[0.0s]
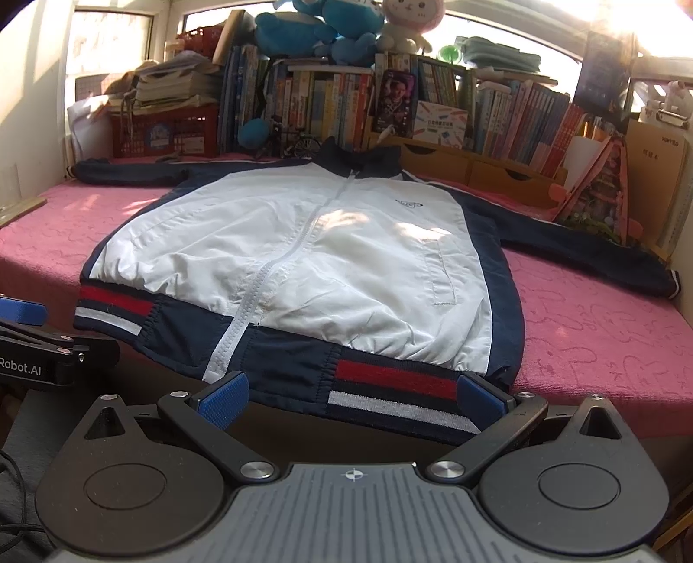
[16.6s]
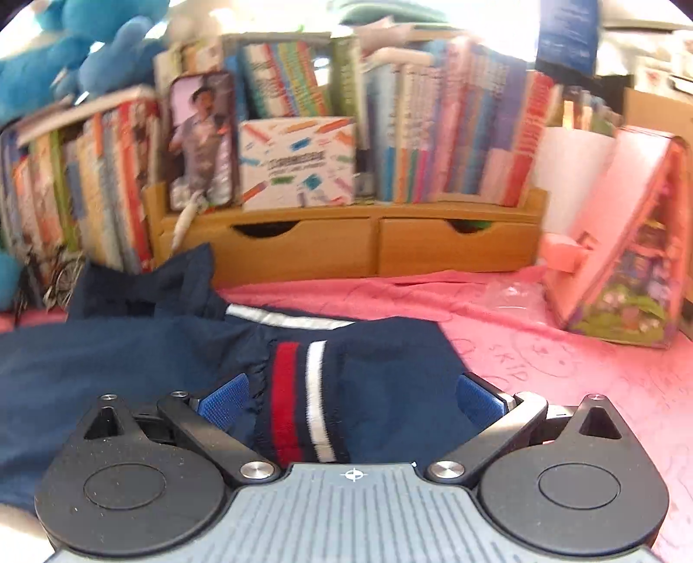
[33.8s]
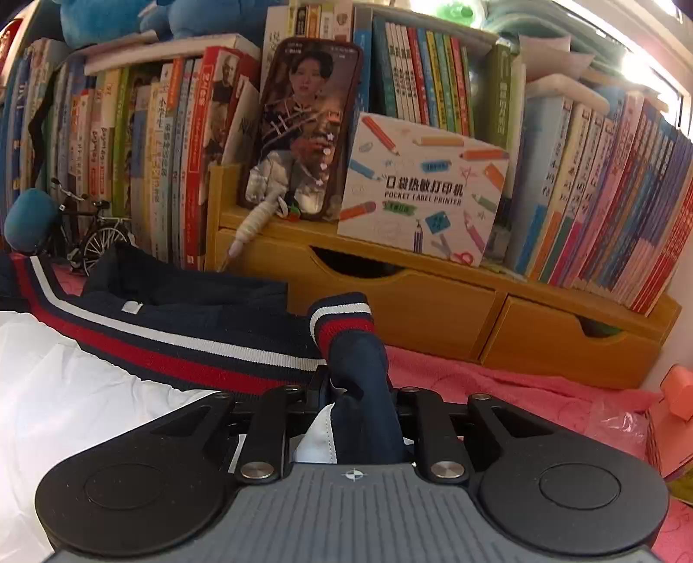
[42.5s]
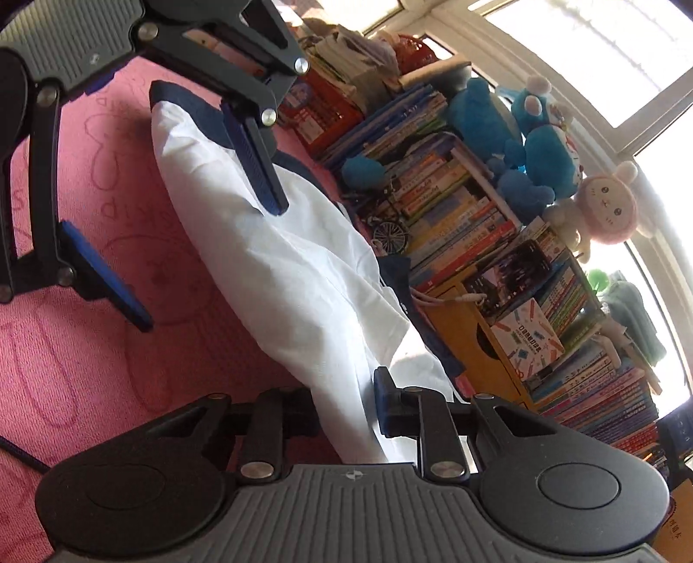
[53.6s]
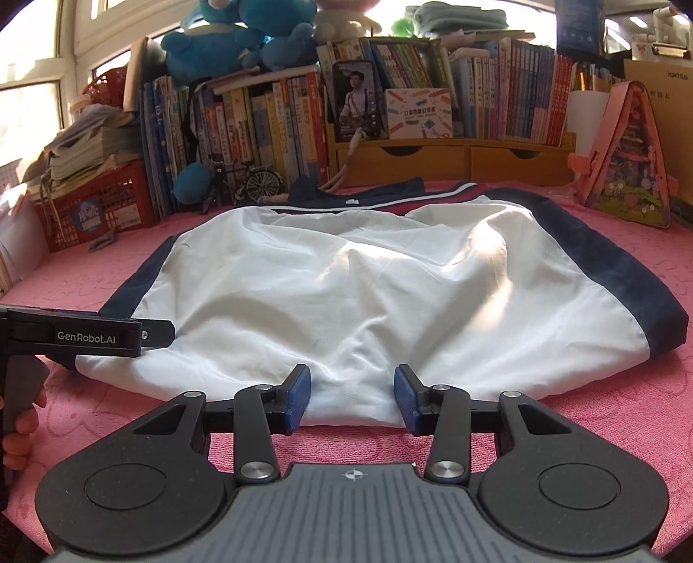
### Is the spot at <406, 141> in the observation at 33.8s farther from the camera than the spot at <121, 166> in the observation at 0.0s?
no

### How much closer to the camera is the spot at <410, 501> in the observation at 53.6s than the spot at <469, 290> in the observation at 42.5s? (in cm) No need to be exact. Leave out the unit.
50

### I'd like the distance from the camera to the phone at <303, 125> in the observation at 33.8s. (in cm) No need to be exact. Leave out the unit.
24

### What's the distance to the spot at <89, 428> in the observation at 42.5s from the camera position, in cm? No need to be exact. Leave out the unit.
8

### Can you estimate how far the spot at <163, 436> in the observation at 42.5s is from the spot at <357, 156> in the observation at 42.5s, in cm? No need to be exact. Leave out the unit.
59

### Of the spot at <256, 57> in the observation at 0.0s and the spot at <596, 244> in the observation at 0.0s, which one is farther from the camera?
spot at <256, 57> in the observation at 0.0s

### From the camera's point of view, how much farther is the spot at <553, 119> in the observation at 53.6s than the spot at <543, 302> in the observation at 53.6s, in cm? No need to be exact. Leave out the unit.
30

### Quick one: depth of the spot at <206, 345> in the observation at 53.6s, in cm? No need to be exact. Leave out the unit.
19

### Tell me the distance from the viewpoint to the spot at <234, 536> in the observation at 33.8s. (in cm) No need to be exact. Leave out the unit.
4

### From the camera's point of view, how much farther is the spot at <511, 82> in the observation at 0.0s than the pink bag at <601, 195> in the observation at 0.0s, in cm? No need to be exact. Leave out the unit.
9

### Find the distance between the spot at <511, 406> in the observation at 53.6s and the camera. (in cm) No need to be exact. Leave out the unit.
8

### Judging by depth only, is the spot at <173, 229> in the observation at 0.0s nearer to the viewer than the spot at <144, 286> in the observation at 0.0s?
no

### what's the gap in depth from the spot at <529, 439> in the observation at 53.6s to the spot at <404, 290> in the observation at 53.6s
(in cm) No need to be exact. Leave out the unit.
13

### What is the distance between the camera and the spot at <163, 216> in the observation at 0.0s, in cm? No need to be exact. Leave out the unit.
31

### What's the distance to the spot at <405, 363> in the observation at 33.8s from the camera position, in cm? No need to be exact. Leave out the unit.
25

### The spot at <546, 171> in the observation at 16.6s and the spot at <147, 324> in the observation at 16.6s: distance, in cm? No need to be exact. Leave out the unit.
51

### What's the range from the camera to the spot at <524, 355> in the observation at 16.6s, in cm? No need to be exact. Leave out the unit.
26

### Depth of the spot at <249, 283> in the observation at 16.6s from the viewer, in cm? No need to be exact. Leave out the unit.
34

